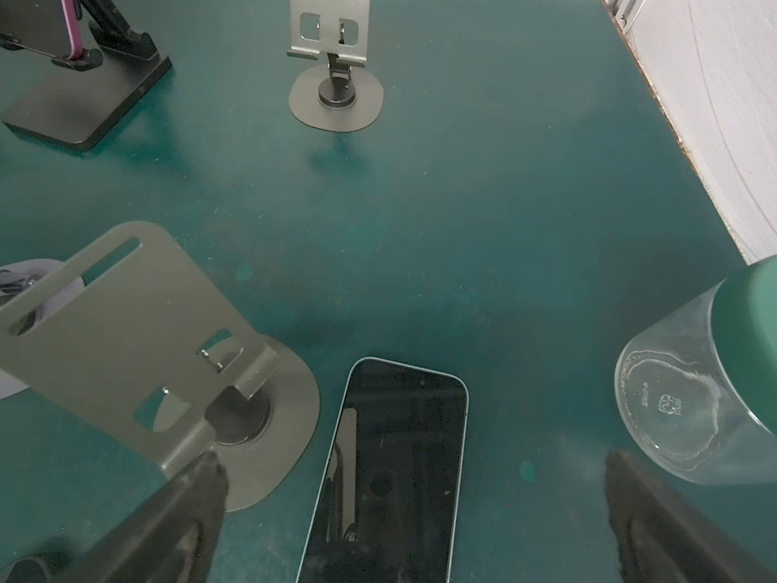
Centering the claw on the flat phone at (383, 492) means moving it 1.4 centimetres to the left and 11.0 centimetres down.
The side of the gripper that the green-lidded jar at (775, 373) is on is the right.
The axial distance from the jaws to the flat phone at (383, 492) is 6.7 centimetres.
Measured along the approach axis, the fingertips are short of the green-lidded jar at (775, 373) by 4.8 centimetres.
